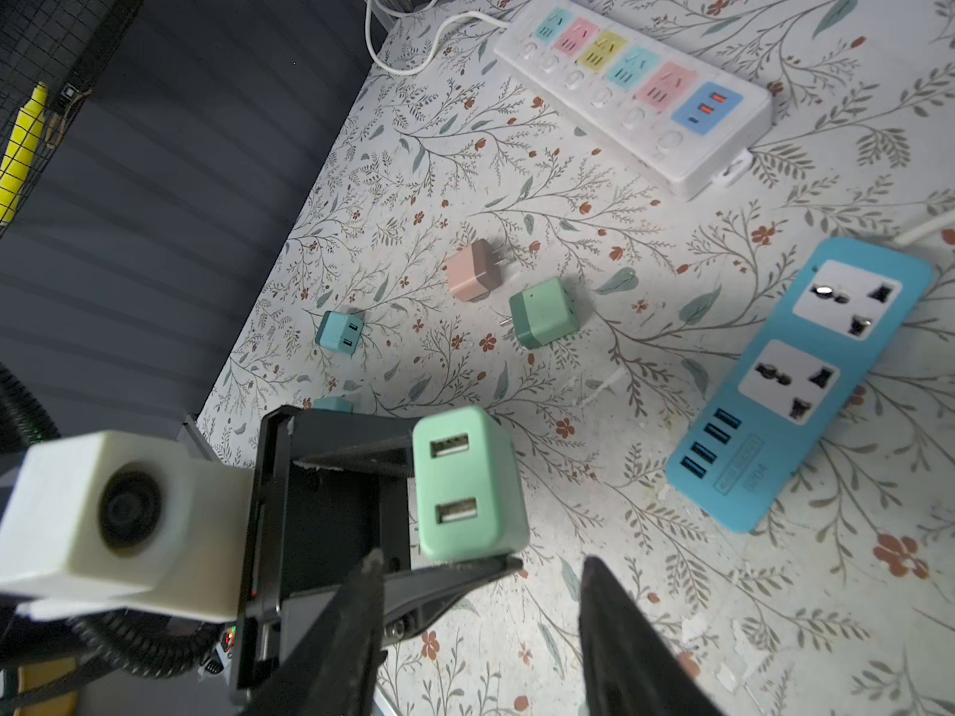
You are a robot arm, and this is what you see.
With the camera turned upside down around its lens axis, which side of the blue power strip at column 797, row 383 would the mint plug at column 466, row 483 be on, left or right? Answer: right
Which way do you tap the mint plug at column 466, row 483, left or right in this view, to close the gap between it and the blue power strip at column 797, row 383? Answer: right
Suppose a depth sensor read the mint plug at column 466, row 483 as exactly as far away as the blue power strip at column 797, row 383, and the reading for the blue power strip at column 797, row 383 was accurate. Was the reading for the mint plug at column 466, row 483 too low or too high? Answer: too high
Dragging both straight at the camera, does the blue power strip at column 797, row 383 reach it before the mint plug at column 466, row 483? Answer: no
